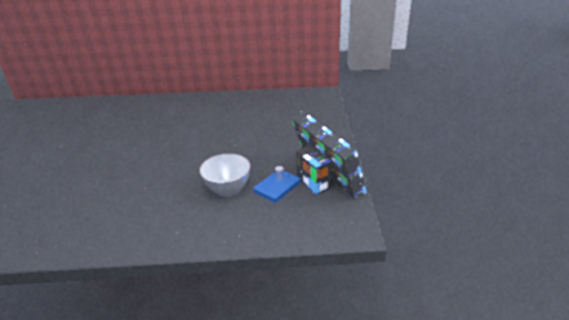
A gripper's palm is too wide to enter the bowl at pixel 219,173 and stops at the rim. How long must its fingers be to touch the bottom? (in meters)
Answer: 0.04
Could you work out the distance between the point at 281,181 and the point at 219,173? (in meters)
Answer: 0.12
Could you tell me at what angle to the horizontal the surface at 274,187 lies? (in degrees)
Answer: 1
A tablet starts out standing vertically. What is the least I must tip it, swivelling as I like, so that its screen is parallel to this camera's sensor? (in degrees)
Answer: 34
